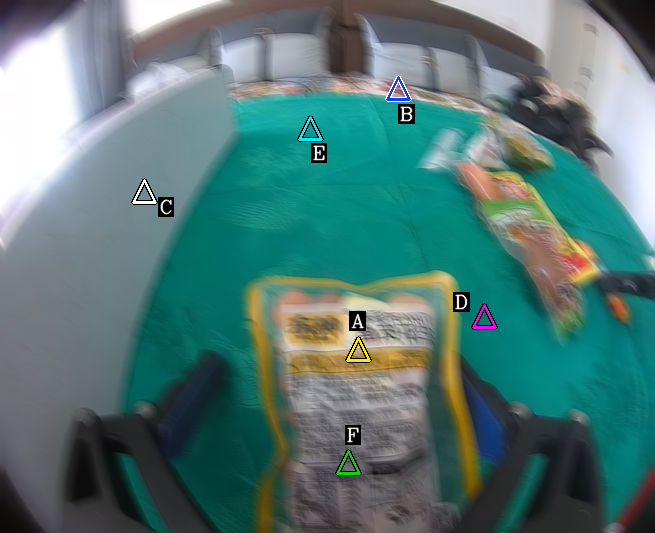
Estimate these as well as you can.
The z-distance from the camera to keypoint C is 4.7 in.
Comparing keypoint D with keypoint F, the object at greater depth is keypoint D.
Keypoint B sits 30.8 in from the camera.
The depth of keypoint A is 3.2 in.
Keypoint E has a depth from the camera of 10.8 in.
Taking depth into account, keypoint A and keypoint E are 11.4 in apart.
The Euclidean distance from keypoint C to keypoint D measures 8.6 in.
